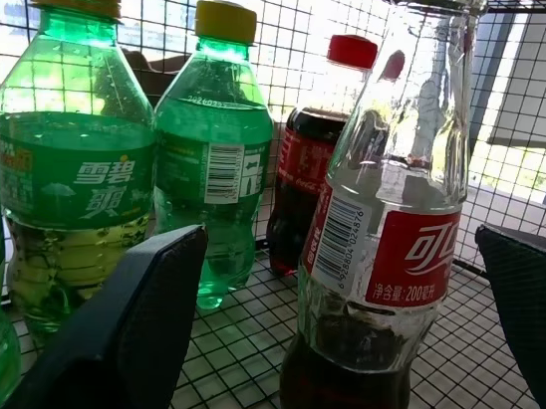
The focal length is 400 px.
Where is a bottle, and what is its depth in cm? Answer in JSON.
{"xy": [213, 120], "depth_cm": 18.7}
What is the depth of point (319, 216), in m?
0.150
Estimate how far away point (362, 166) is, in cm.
13.6
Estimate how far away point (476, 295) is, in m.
0.322
